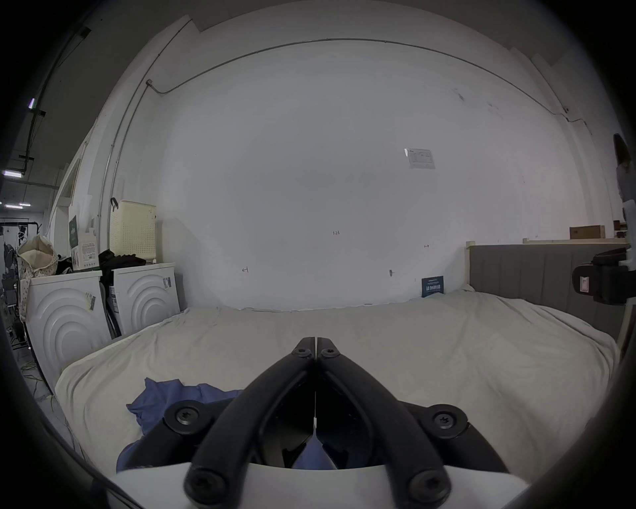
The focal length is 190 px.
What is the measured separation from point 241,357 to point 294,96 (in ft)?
5.833

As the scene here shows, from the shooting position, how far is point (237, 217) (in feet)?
4.128

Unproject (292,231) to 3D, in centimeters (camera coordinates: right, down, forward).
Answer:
(-17.1, -15.8, 122.5)

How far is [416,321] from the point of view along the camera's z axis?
73.2cm

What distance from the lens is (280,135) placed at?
121.3cm

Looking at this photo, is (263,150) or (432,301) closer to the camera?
(432,301)

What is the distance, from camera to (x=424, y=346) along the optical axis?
521 millimetres

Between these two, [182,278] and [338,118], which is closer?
[338,118]

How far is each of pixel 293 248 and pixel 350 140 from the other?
86.8cm

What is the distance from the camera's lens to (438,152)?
1115 mm

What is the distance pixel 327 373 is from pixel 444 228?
140.3cm

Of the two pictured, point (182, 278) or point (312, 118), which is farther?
point (182, 278)

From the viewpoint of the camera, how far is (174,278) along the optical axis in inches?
46.41

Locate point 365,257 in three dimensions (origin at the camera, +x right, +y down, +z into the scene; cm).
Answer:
(30.3, 1.2, 118.9)

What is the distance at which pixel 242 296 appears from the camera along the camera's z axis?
49.92 inches

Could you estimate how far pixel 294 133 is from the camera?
3.948 ft

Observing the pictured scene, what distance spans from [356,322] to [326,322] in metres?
0.144

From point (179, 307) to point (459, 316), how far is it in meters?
1.826

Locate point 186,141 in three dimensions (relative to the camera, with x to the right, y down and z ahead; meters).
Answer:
(-1.247, -1.084, 1.288)

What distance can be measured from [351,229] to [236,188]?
34.65 inches

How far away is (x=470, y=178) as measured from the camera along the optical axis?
1093 mm
